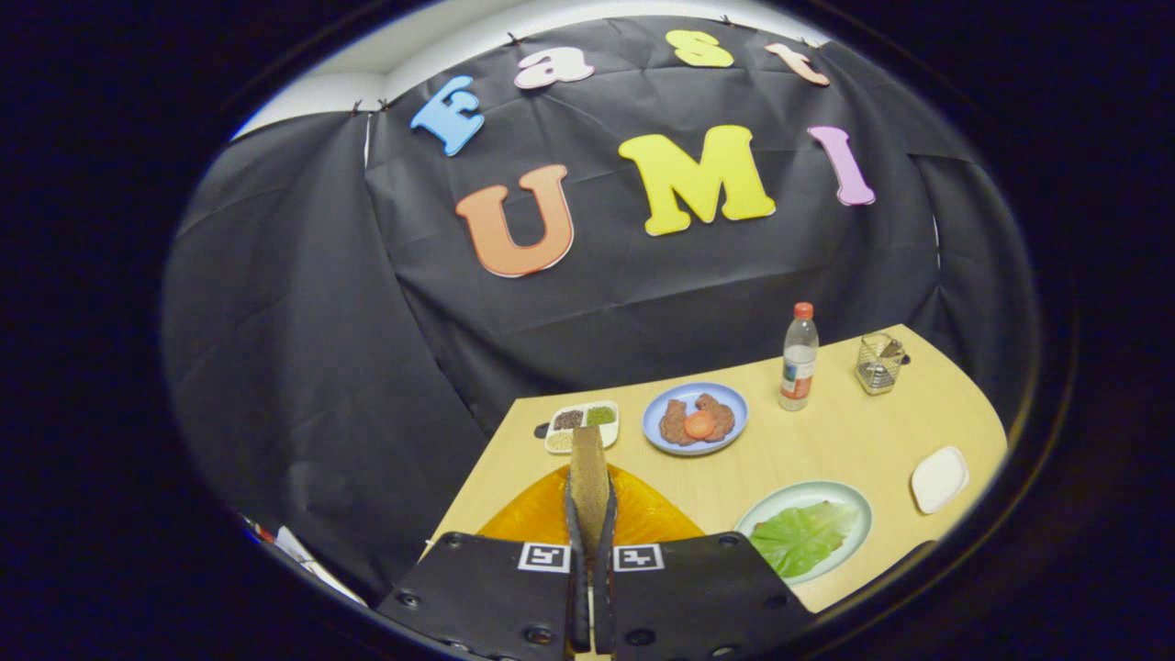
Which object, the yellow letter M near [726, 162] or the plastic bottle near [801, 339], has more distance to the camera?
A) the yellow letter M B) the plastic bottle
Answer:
A) the yellow letter M
